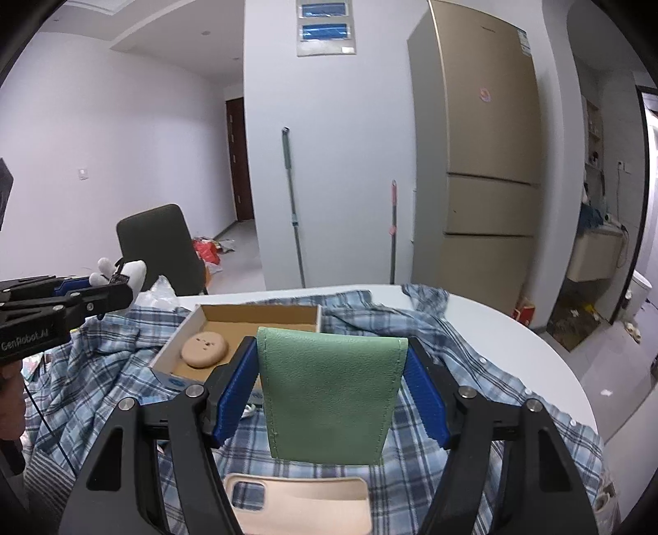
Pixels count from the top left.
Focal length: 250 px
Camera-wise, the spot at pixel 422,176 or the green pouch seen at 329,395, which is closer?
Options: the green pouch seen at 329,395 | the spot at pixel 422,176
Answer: the green pouch seen at 329,395
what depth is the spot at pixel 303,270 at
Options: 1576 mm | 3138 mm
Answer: 1576 mm
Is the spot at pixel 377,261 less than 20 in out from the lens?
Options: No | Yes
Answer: No
